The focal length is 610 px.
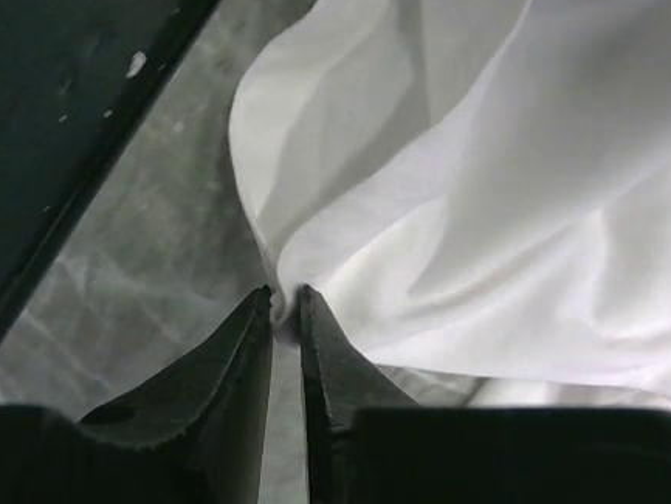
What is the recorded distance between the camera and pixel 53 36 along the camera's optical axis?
0.13 m

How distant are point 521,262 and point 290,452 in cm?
9.4

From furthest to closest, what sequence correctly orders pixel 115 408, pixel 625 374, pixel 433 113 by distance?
pixel 625 374
pixel 433 113
pixel 115 408

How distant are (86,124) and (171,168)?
0.075ft

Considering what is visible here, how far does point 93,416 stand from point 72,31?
0.10m

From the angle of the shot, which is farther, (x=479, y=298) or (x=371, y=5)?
(x=479, y=298)

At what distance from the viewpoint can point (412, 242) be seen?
17.7cm

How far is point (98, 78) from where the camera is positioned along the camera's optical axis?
13.9 centimetres

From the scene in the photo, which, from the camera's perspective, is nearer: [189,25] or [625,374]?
[189,25]

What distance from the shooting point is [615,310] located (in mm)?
198

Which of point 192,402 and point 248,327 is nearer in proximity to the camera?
point 192,402

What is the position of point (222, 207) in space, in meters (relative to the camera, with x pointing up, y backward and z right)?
(0.012, -0.160, -0.030)

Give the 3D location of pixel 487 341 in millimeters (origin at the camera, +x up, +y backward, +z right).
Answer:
(-28, -191, 47)

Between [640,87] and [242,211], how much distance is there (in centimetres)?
11.8

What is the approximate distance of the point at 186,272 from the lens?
0.17 metres

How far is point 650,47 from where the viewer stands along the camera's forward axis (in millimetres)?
173

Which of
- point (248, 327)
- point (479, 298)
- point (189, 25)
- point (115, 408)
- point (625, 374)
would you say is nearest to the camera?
point (115, 408)

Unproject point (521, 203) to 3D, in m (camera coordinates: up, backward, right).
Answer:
(0.014, -0.177, 0.053)

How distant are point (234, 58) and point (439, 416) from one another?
0.13 m

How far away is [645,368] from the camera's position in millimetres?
207

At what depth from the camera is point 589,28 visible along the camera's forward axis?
16.8 cm

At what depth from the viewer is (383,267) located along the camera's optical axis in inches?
6.89

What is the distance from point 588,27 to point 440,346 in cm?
10.0
